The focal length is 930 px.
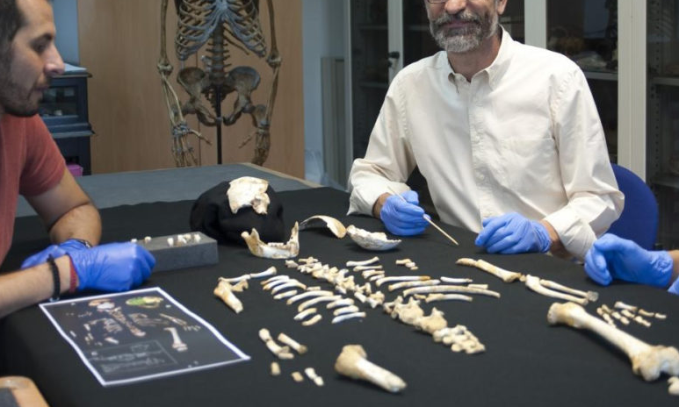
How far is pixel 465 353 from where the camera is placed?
4.74ft

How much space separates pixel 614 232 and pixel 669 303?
3.21ft

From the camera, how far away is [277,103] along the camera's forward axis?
17.9 feet

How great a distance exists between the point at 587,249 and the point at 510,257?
39 cm

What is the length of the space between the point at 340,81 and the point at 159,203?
368cm

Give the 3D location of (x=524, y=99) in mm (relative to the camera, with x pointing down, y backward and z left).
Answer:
(-295, -2592, -526)

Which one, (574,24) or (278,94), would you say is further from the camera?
(278,94)

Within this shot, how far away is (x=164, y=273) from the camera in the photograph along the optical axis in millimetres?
2039

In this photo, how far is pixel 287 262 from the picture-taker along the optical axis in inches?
80.4

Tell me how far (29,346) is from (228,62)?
12.3 ft

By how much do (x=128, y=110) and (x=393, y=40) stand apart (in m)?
1.61

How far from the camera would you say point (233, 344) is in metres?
1.54

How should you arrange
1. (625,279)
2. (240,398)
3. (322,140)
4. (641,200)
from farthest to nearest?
(322,140) > (641,200) > (625,279) > (240,398)

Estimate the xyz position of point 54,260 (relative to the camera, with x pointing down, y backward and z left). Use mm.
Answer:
(113, -1886, 565)

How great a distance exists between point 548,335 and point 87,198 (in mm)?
1404

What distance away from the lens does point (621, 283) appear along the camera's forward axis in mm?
1781

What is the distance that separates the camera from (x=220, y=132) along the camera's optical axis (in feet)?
13.8

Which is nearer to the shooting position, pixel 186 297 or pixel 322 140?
pixel 186 297

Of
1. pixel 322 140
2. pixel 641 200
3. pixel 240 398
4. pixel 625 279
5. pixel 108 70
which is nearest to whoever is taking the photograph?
pixel 240 398

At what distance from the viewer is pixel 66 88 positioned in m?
4.63

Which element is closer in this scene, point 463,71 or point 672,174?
point 463,71

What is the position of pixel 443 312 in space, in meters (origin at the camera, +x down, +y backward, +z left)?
(0.19, -1.64, -0.18)

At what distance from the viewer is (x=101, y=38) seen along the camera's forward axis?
497cm
